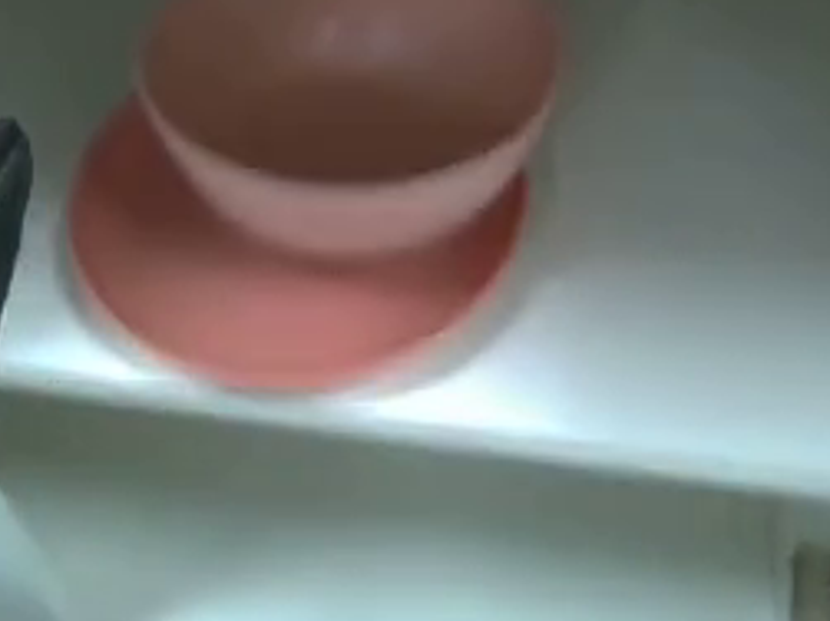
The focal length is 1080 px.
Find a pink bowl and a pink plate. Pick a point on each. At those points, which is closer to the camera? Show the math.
Pink bowl: pixel (352, 51), depth ≈ 42.4 cm
Pink plate: pixel (269, 318), depth ≈ 36.8 cm
Depths: 36.8 < 42.4
Closer: pink plate
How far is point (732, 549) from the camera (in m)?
0.591
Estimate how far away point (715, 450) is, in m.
0.347
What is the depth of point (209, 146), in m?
0.392
